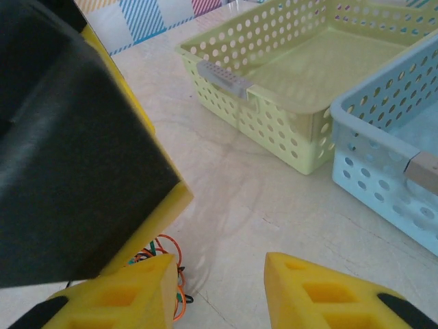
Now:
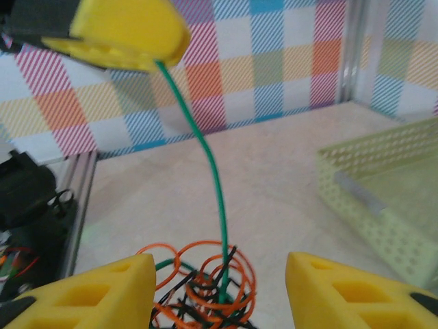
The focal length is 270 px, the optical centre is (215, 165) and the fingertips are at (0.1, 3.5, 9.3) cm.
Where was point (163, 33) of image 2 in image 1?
out of view
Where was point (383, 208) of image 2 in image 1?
[250, 85]
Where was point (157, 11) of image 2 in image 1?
out of view
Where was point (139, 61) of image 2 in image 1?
out of view
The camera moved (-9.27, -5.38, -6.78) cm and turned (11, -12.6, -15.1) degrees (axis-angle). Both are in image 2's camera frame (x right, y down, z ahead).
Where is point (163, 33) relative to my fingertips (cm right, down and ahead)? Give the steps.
Match in image 1: out of view, so can't triangulate
Depth ≈ 10.3 cm
Right of the camera = (x - centre x) · depth / focal length = (163 - 215) · 10.3 / 270 = -2.0 cm
Down from the camera = (y - centre y) · depth / focal length = (33 - 165) · 10.3 / 270 = -5.0 cm
Offset = (right, down, depth) - fingertips = (-2.0, -5.0, 10.3) - (0.1, 3.5, 9.3) = (-2.1, -8.5, 1.0) cm
Would closing now pinch that exact spot? no
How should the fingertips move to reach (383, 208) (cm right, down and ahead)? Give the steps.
Match in image 1: (250, 85)
Lens distortion: small
Without the rotation = (250, 85) rotated by (-11, 12.6, 15.1) degrees = (324, 155)
Disparity in x = 324 - 383 = -59 px
Pixels from centre = 324 - 215 = 109 px
Depth = (focal length · move right - pixels from centre · move ahead) / disparity = (270 · (-9.27) - 109 · (-6.78)) / (-59) = (-2502.9 - (-739.02)) / (-59) = -1763.88 / (-59) = 29.9 cm
Right of the camera ≈ 18.9 cm
Down from the camera ≈ 4.8 cm
Offset = (right, down, depth) - fingertips = (18.9, 4.8, 29.9) - (0.1, 3.5, 9.3) = (18.8, 1.3, 20.6) cm
Would closing now pinch that exact spot? no
